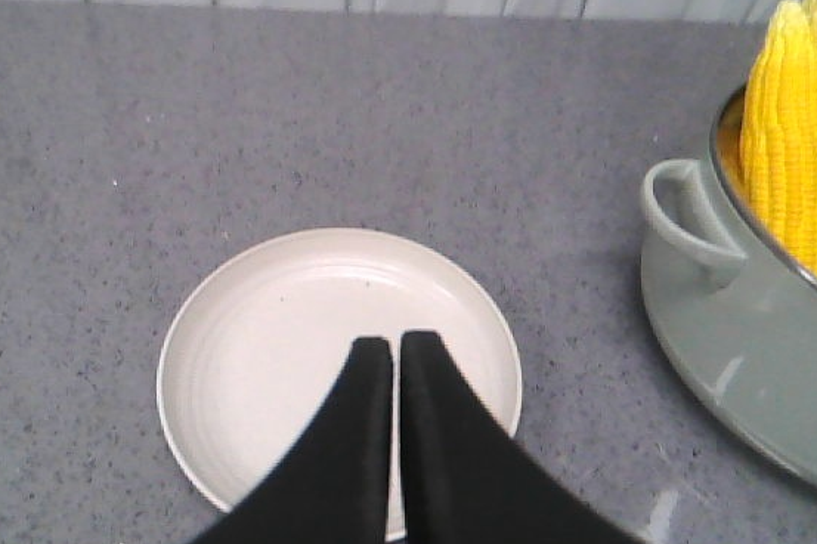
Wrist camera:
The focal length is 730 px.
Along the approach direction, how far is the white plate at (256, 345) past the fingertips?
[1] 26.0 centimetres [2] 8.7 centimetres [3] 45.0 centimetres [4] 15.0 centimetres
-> 1
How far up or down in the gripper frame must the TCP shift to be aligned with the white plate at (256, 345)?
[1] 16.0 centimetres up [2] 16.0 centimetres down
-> 2
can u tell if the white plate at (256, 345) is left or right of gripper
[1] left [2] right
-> 1
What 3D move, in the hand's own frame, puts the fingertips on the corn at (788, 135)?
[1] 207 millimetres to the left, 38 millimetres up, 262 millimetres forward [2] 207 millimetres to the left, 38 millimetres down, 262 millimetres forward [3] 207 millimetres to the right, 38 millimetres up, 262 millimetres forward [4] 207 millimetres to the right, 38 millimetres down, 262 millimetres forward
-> 4
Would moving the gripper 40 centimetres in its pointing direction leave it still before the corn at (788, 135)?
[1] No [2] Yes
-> 1
